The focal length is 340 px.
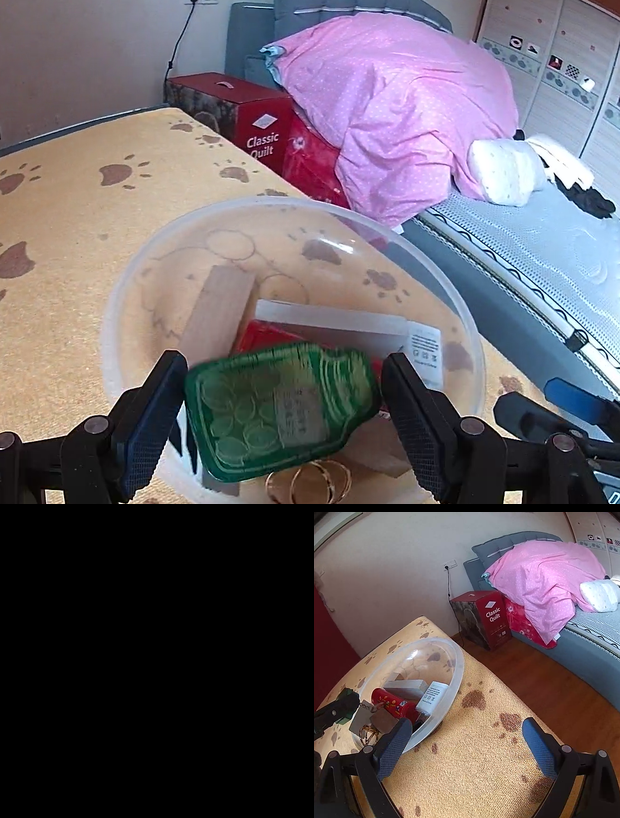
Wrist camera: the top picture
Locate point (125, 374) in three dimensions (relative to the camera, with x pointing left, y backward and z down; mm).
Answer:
(86, -136, 57)

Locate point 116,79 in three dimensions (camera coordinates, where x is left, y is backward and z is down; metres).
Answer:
(0.801, -1.158, -0.750)

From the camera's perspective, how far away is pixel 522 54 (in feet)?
8.454

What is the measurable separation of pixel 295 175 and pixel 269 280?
1197 mm

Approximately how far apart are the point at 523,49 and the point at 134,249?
3.893 metres

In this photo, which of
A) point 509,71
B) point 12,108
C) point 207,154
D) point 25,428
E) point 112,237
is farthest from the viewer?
point 509,71

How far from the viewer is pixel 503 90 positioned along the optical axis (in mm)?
1607

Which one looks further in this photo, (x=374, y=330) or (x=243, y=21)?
(x=243, y=21)

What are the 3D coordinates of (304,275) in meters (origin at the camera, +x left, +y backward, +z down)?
(0.004, -0.255, 0.018)

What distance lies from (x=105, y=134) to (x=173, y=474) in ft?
1.326

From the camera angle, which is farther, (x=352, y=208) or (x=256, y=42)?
(x=256, y=42)

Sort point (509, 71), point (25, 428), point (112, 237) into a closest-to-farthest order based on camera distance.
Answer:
1. point (25, 428)
2. point (112, 237)
3. point (509, 71)

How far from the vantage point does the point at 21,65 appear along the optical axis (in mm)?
814

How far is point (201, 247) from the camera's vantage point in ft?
0.829

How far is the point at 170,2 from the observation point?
1.100 meters

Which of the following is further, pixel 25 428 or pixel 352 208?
pixel 352 208

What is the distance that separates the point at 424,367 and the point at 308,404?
0.379ft

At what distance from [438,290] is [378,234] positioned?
0.065 meters

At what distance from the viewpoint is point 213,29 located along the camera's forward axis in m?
1.328

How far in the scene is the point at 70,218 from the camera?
9.51 inches

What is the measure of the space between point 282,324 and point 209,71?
1.630 metres

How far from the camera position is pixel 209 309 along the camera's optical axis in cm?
19.4

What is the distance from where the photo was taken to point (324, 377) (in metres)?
0.105
